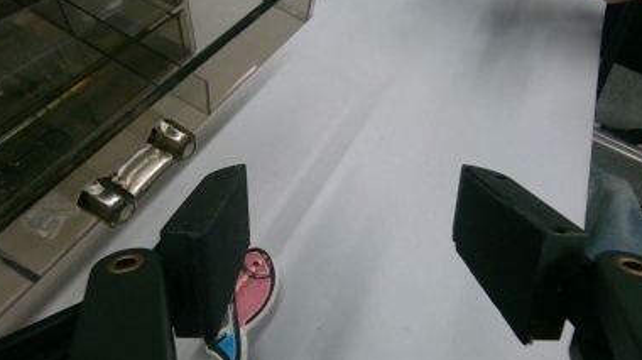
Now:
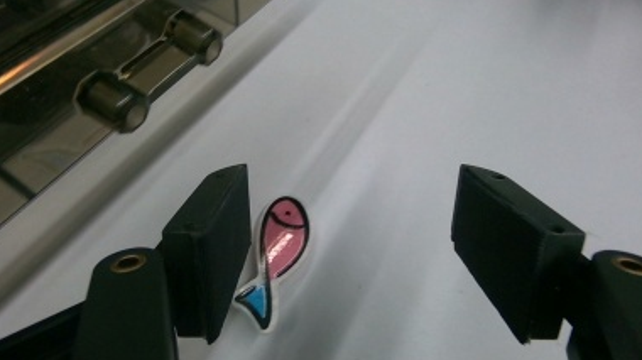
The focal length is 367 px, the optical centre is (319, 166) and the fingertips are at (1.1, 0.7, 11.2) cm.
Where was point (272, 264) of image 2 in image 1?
[241, 312]
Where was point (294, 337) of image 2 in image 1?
out of view
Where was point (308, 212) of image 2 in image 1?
[274, 262]
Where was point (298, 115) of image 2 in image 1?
[265, 171]
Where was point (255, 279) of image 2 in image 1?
[227, 327]
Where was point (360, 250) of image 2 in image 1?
[320, 295]
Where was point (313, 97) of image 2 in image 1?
[279, 153]
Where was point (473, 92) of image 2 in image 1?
[423, 141]
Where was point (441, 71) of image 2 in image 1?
[395, 124]
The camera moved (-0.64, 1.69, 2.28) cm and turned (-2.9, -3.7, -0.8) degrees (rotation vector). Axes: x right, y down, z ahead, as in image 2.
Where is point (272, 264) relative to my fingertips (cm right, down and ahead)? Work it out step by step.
Match in image 1: (241, 312)
Lens distortion: small
Without the rotation = (241, 312) rotated by (2.9, 3.7, 0.8) degrees = (265, 288)
Parallax in y = 288 - 264 = 24 px
Pixels from centre = 288 - 166 = 122 px
Depth = (focal length · move down - pixels from centre · move ahead) / parallax = (367 · 1.69 - 122 · 2.28) / 24 = (620.23 - 278.16) / 24 = 342.07 / 24 = 14.3 cm
Right of the camera = (x - centre x) · depth / focal length = (272 - 319) · 14.3 / 367 = -1.8 cm
Down from the camera = (y - centre y) · depth / focal length = (264 - 166) · 14.3 / 367 = 3.8 cm
From the fingertips = (right, down, depth) - fingertips = (-1.8, 3.8, 14.3) - (1.1, 0.7, 11.2) = (-2.9, 3.1, 3.1) cm
Would the fingertips close on that exact spot? no
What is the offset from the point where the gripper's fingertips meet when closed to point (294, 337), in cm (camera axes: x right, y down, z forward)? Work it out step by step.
Match in image 1: out of view, so can't triangulate
Estimated depth ≈ 13.2 cm
Right of the camera = (x - centre x) · depth / focal length = (294 - 319) · 13.2 / 367 = -0.9 cm
Down from the camera = (y - centre y) · depth / focal length = (337 - 166) · 13.2 / 367 = 6.2 cm
From the fingertips = (right, down, depth) - fingertips = (-0.9, 6.2, 13.2) - (1.1, 0.7, 11.2) = (-2.0, 5.5, 2.0) cm
Would the fingertips close on that exact spot? no
